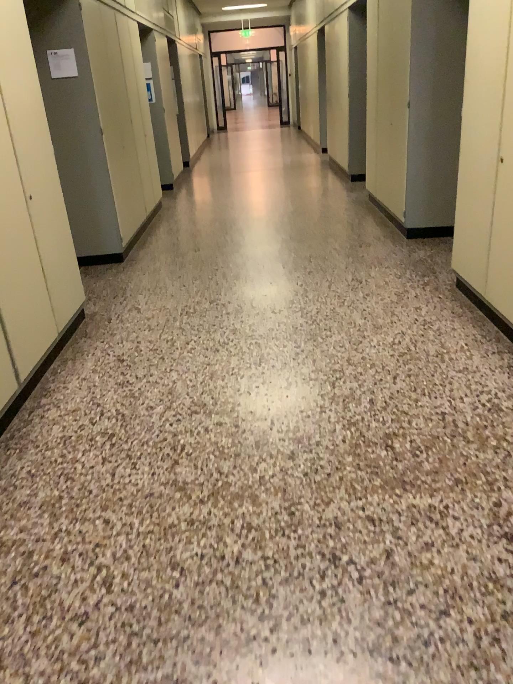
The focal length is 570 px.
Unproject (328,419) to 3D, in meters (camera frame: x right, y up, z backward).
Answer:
(0.34, -0.40, -2.64)

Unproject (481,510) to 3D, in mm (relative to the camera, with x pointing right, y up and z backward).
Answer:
(796, -620, -2000)

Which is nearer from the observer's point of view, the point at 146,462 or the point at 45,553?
the point at 45,553

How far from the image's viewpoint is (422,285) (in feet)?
13.5

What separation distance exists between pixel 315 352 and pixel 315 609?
175 cm

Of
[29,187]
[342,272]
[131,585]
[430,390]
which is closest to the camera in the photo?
[131,585]

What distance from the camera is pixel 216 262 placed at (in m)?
4.99

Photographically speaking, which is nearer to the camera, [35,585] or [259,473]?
[35,585]

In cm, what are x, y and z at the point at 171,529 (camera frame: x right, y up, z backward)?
(-30, -70, -204)

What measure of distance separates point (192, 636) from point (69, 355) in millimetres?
2236

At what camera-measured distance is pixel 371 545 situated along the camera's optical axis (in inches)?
74.7

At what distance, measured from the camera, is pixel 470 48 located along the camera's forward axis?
124 inches

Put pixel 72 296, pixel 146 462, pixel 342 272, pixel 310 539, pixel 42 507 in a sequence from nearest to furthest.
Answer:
1. pixel 310 539
2. pixel 42 507
3. pixel 146 462
4. pixel 72 296
5. pixel 342 272

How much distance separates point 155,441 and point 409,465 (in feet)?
3.67

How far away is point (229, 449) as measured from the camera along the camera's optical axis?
8.17 ft

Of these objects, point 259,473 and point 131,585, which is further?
point 259,473

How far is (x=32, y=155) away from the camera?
309cm

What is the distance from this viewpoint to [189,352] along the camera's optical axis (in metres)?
3.41

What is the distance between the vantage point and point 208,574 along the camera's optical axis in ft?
6.03

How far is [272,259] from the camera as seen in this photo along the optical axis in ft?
16.2

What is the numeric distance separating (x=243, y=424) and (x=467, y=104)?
2237mm

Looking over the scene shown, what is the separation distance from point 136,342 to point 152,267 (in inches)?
59.9

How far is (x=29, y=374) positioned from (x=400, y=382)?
6.29 feet
